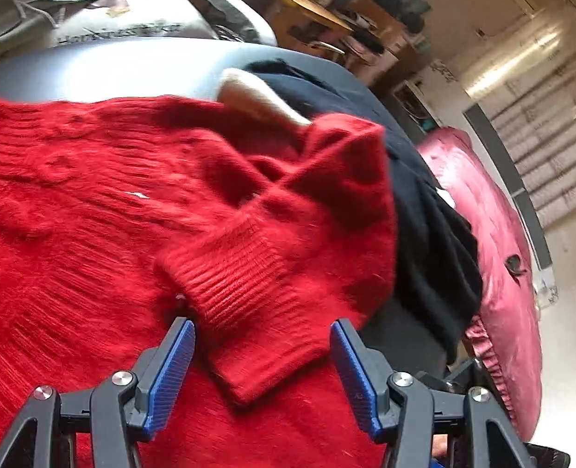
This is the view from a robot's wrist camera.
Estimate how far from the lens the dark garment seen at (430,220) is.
0.293 meters
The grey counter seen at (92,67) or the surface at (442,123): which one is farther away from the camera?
The surface at (442,123)
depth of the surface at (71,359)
0.093 meters
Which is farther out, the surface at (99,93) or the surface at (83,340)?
The surface at (99,93)
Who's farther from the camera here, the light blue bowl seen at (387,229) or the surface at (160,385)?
Not in the image
